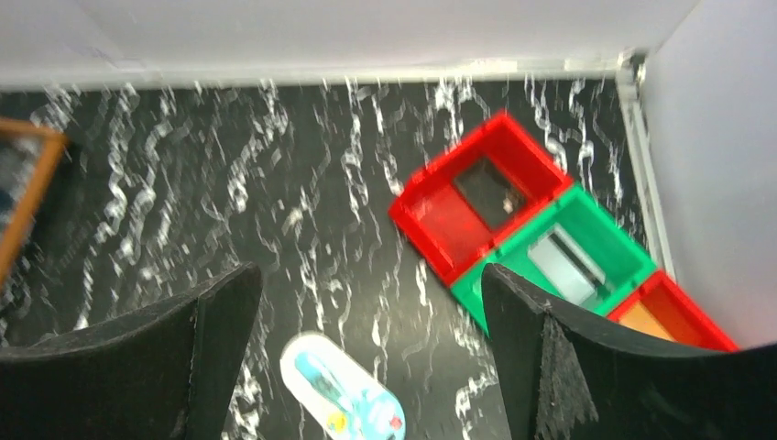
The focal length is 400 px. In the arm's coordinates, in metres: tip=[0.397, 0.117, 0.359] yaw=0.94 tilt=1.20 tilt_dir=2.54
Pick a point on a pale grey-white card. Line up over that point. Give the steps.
Pale grey-white card: at (569, 266)
Spot straight below the gripper: (398, 331)
Gap right in the image ≈ 0.213 m
Gap up in the image ≈ 0.075 m
Image right, in the arm's axes = (cos(yaw), sin(yaw)) = (cos(0.94), sin(0.94)) = (0.590, 0.808)
Image up, in the arm's axes = (-sin(yaw), cos(yaw)) = (-0.808, 0.590)
Move = gap right · image right + gap up · image up = 0.213 · (0.590, 0.808) + 0.075 · (-0.808, 0.590) = (0.065, 0.216) m
Target = tip + move = (0.397, 0.117) + (0.065, 0.216) = (0.462, 0.333) m
Distance to move = √(0.065² + 0.216²) = 0.226 m
Lined up already (within 0.02 m)? 0.226 ≥ 0.02, so no
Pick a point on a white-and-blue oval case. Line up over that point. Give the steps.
White-and-blue oval case: at (339, 395)
Spot straight below the gripper: (398, 331)
Gap right in the image ≈ -0.070 m
Gap up in the image ≈ -0.071 m
Image right, in the arm's axes = (cos(yaw), sin(yaw)) = (cos(0.94), sin(0.94)) = (0.590, 0.808)
Image up, in the arm's axes = (-sin(yaw), cos(yaw)) = (-0.808, 0.590)
Move = gap right · image right + gap up · image up = -0.070 · (0.590, 0.808) + (-0.071) · (-0.808, 0.590) = (0.016, -0.098) m
Target = tip + move = (0.397, 0.117) + (0.016, -0.098) = (0.413, 0.019) m
Distance to move = √(0.016² + (-0.098)²) = 0.099 m
Lined up already (within 0.02 m)? 0.099 ≥ 0.02, so no
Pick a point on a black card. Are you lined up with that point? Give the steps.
Black card: at (491, 190)
Spot straight below the gripper: (398, 331)
Gap right in the image ≈ 0.126 m
Gap up in the image ≈ 0.180 m
Image right, in the arm's axes = (cos(yaw), sin(yaw)) = (cos(0.94), sin(0.94)) = (0.590, 0.808)
Image up, in the arm's axes = (-sin(yaw), cos(yaw)) = (-0.808, 0.590)
Move = gap right · image right + gap up · image up = 0.126 · (0.590, 0.808) + 0.180 · (-0.808, 0.590) = (-0.071, 0.208) m
Target = tip + move = (0.397, 0.117) + (-0.071, 0.208) = (0.326, 0.325) m
Distance to move = √((-0.071)² + 0.208²) = 0.220 m
Lined up (within 0.02 m)? 0.220 ≥ 0.02, so no
